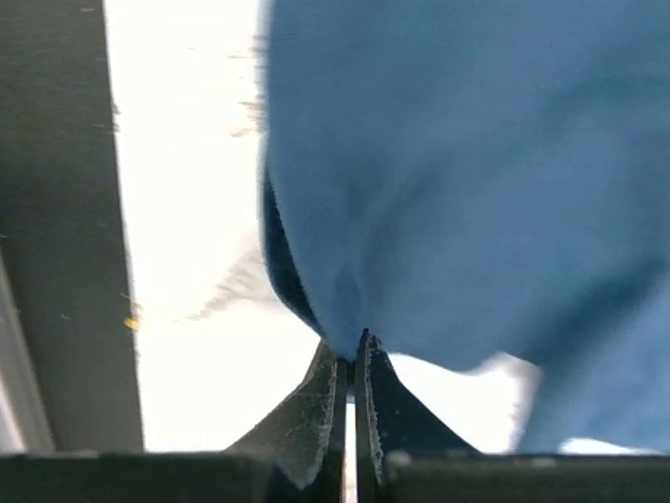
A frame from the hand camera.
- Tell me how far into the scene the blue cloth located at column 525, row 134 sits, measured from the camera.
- 134 millimeters
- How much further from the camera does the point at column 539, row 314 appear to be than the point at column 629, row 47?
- 56 millimeters
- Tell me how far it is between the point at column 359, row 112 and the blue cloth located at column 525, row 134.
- 40 millimeters
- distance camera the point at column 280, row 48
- 117 millimeters
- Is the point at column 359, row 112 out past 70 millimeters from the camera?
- yes
